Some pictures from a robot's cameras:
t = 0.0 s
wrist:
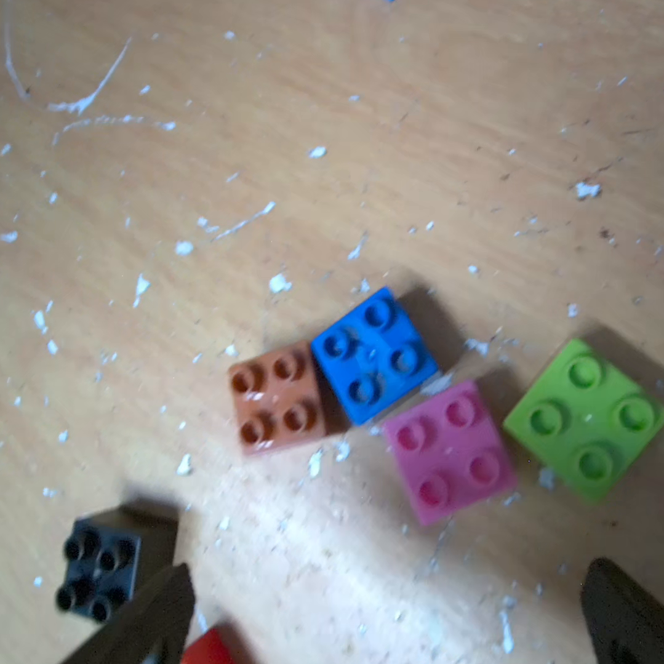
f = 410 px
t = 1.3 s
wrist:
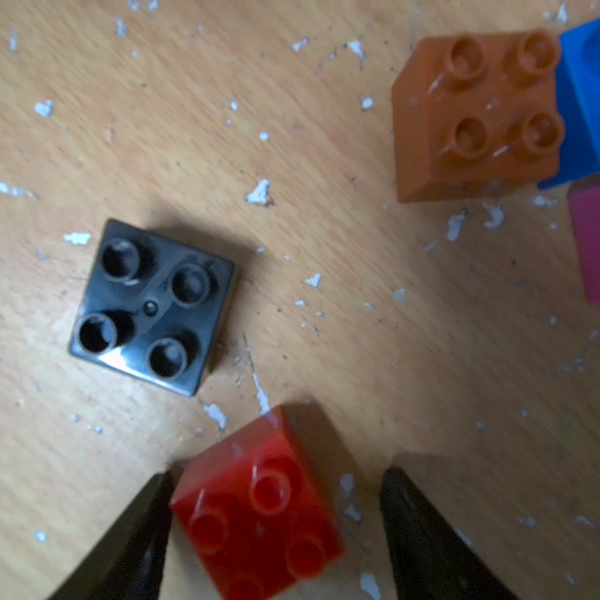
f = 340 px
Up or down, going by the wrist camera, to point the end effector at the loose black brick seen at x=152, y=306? up
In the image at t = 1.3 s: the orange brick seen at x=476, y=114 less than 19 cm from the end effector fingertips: Yes.
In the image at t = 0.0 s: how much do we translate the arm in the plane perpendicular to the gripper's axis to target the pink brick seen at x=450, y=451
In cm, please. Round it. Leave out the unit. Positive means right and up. (2, 1)
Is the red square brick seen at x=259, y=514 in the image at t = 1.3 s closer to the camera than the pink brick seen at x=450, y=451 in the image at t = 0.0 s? Yes.
